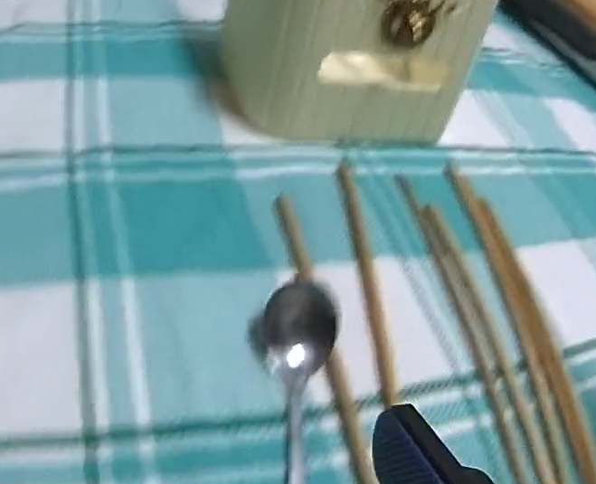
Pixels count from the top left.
How far does point <350, 283> lie from the point of view of this shot, in cm?
29.0 centimetres
Tell me the distance from the viewpoint to point <283, 409>. I need it in cm.
23.0 centimetres
From point <350, 283>, how far is point <291, 13>, in cm?
15.2 centimetres
Where along the depth axis is point <341, 209>, counting from the camera, in cm?
32.8 centimetres
Let me know the depth of point <571, 265>. I need it in cm.
35.7 centimetres
Which is nearest the camera out of point <362, 437> and point <291, 13>?
Point <362, 437>
Depth estimate for point <149, 70>, please. I need it in cm.
38.3 centimetres
